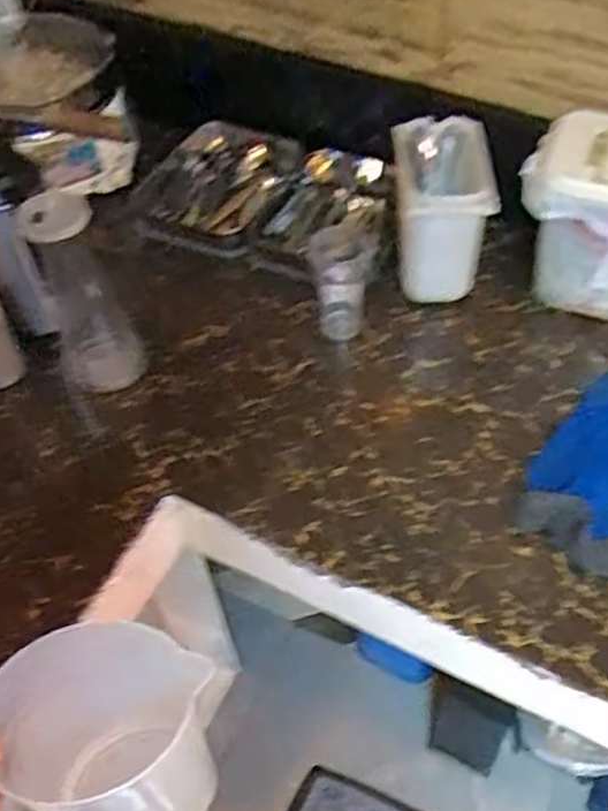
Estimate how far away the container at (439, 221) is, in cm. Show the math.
Endpoints: (443, 118), (452, 303)
Real size ~ 26.6 cm
Size in pixels = sqrt((452 - 443)**2 + (303 - 118)**2) = 185 px
Focal length ~ 760 px
Depth = focal length * real size / size in pixels = 760 * 26.6 / 185 = 109.3 cm
